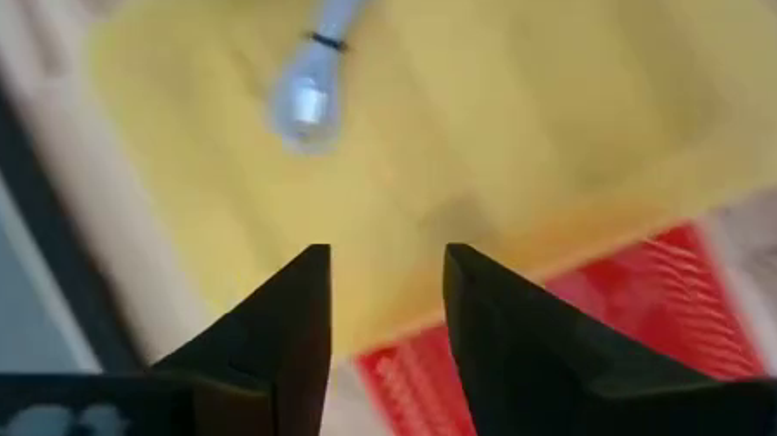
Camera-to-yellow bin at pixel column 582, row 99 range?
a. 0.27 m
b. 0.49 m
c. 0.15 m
a
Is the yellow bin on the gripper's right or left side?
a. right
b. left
a
